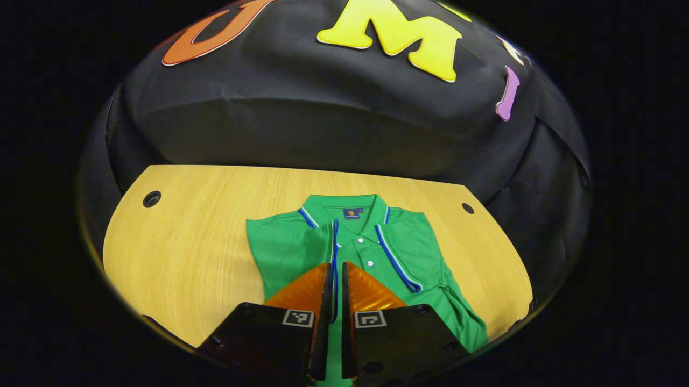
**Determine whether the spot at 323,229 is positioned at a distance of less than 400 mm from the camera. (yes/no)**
Yes

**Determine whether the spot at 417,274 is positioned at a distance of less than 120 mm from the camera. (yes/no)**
No

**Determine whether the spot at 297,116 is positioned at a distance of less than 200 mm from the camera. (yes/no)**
No

